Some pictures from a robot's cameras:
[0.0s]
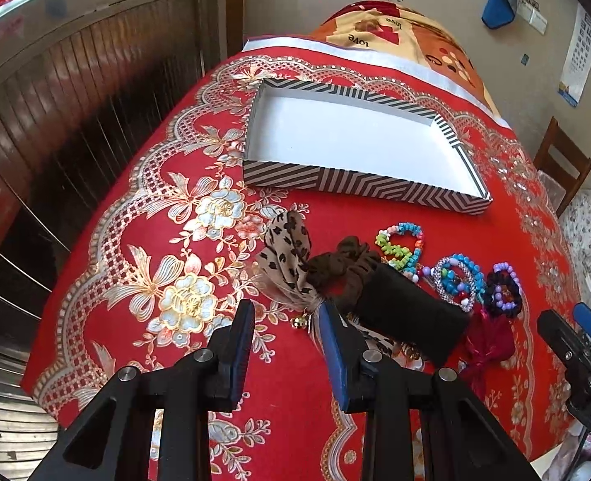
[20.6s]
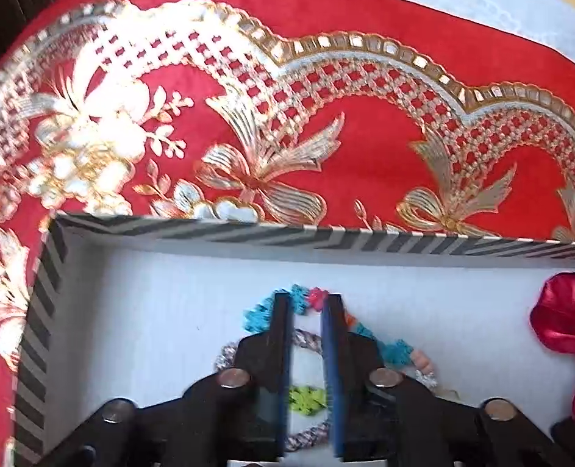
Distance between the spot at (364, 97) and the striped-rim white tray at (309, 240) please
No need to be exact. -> Measured in 3D, the distance from the spot at (364, 97) to the striped-rim white tray at (309, 240) is 0.09 metres.
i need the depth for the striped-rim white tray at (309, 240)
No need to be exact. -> The estimated depth of the striped-rim white tray at (309, 240) from the camera is 0.15 metres.
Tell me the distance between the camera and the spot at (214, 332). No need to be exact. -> The spot at (214, 332) lies at roughly 0.16 metres from the camera.
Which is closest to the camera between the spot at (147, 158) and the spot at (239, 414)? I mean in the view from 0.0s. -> Looking at the spot at (147, 158) and the spot at (239, 414), what sits nearer the lens is the spot at (239, 414).
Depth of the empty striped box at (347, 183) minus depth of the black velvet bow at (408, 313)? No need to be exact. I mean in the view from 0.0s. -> From the camera, the empty striped box at (347, 183) is more distant than the black velvet bow at (408, 313) by 0.08 metres.
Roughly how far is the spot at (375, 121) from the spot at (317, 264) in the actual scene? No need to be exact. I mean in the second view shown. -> The vector from the spot at (375, 121) to the spot at (317, 264) has a length of 0.08 metres.
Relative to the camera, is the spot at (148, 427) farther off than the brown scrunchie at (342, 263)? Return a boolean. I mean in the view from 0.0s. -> False
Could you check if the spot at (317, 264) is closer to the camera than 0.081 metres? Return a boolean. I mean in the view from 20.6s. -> False
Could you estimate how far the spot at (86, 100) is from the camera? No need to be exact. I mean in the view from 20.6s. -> The spot at (86, 100) has a depth from the camera of 0.19 metres.
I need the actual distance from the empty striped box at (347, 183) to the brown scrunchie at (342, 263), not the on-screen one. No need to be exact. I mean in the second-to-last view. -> The direct distance between the empty striped box at (347, 183) and the brown scrunchie at (342, 263) works out to 0.10 metres.
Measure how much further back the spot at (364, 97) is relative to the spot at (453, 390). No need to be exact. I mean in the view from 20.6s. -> The difference in camera distance, the spot at (364, 97) minus the spot at (453, 390), is 0.03 metres.
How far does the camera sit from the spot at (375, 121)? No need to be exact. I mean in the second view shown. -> The camera depth at the spot at (375, 121) is 0.19 metres.
